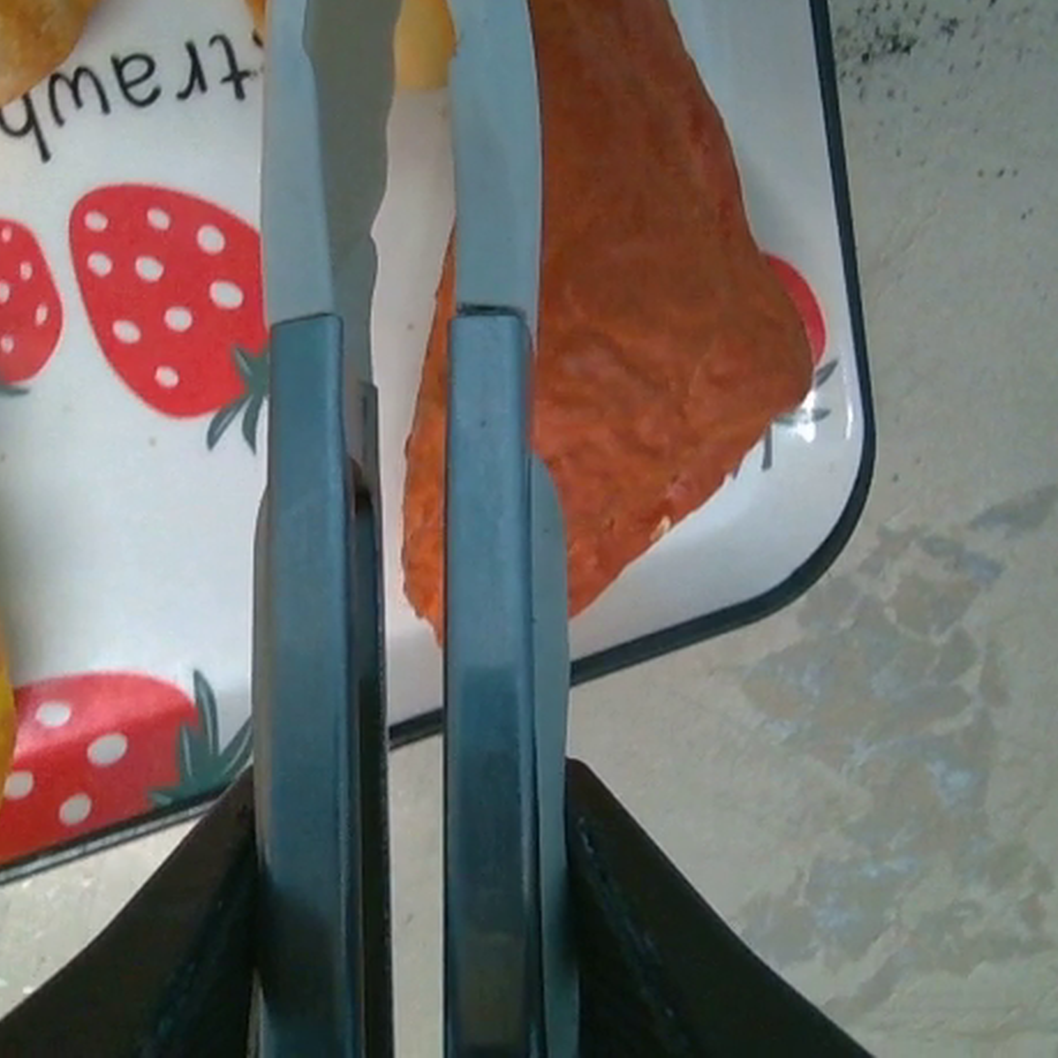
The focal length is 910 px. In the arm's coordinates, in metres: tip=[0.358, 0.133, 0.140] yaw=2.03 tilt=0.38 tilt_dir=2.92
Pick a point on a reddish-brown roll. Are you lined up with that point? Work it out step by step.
Reddish-brown roll: pixel (632, 344)
Spot straight below the gripper: (415, 807)
Gap right in the image ≈ 0.063 m
Gap up in the image ≈ 0.046 m
Image right, in the arm's axes = (cos(yaw), sin(yaw)) = (cos(2.03), sin(2.03)) = (-0.443, 0.896)
Image up, in the arm's axes = (-sin(yaw), cos(yaw)) = (-0.896, -0.443)
Move = gap right × image right + gap up × image up = 0.063 × (-0.443, 0.896) + 0.046 × (-0.896, -0.443) = (-0.069, 0.036) m
Goal = tip + move = (0.358, 0.133) + (-0.069, 0.036) = (0.289, 0.169) m
Distance to move = √((-0.069)² + 0.036²) = 0.078 m
Lined up (within 0.02 m)? 0.078 ≥ 0.02, so no
